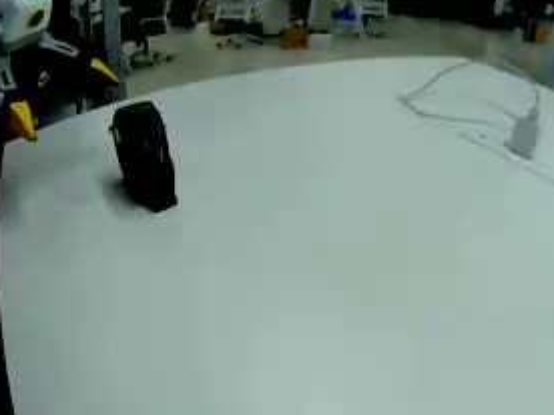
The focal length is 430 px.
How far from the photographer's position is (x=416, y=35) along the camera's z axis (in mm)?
4532

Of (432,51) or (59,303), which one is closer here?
(59,303)

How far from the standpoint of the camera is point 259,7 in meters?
4.305

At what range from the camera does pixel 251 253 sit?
321 millimetres

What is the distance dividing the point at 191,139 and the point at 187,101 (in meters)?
0.163

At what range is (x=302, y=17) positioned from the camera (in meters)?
4.242

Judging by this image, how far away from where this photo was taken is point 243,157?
46.2 cm

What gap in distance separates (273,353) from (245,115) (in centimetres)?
40.2

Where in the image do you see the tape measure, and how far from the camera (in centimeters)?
[143,153], 37.8 centimeters

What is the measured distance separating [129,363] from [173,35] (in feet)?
16.966

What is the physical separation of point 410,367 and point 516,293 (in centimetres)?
11.5

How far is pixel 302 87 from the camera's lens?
2.285ft

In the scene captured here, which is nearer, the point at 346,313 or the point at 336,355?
the point at 336,355

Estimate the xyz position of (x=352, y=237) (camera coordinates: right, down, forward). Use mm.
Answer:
(60, 24, 336)

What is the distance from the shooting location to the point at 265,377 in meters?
0.225

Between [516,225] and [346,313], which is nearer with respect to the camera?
[346,313]

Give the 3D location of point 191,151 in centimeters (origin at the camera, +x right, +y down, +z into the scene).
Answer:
(-9.9, -6.6, 48.2)

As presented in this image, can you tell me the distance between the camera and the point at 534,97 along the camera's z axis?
760 mm
